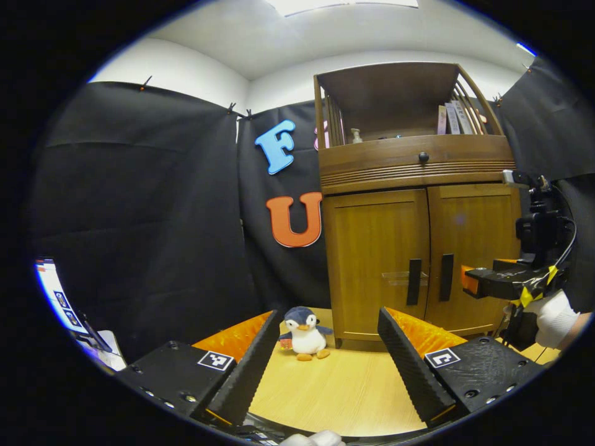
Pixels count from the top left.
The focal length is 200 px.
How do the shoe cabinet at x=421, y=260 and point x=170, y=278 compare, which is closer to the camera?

The shoe cabinet at x=421, y=260

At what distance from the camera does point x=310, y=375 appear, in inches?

16.4 in

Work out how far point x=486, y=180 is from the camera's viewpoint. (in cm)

29.9 cm

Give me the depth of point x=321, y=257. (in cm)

94.8 cm

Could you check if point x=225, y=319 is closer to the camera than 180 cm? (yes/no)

Yes

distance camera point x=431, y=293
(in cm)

39.1 cm

